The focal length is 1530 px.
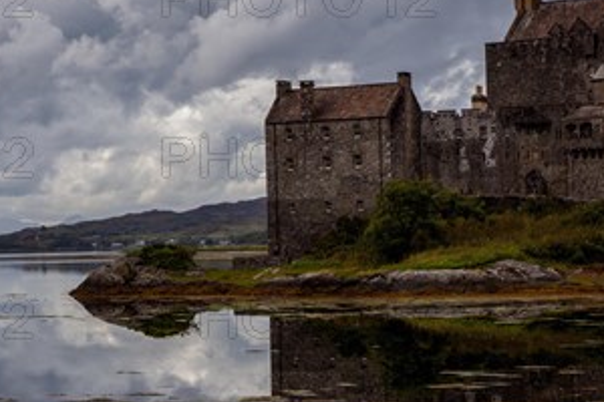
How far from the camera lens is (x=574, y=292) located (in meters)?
65.5

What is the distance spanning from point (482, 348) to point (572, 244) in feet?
96.0

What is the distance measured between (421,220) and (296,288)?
694cm

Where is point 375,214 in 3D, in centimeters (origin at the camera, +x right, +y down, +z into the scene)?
(363, 65, 7554)

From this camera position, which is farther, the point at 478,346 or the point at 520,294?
the point at 520,294

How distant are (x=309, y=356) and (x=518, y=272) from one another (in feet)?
92.6

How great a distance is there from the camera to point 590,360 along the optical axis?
1482 inches

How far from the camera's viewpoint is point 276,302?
7118cm

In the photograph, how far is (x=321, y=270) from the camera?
75619 millimetres

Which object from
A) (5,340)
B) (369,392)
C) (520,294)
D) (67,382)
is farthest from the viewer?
(520,294)

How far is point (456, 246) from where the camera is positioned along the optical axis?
73.0 meters

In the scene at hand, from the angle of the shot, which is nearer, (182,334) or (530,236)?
(182,334)

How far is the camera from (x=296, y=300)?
71025 millimetres

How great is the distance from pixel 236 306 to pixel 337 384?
118ft

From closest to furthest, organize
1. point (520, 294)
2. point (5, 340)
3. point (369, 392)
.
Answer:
point (369, 392)
point (5, 340)
point (520, 294)

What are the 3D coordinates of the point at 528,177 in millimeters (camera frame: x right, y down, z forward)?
(11779, -1204, 79256)

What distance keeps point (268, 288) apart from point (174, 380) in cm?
3713

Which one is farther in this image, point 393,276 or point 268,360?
point 393,276

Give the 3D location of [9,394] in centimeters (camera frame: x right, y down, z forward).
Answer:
(-704, 467, 3706)

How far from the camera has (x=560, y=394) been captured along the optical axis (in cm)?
3139

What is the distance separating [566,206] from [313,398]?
4357 cm

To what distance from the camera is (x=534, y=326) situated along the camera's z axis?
49011 millimetres

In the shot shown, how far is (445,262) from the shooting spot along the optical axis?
230 feet
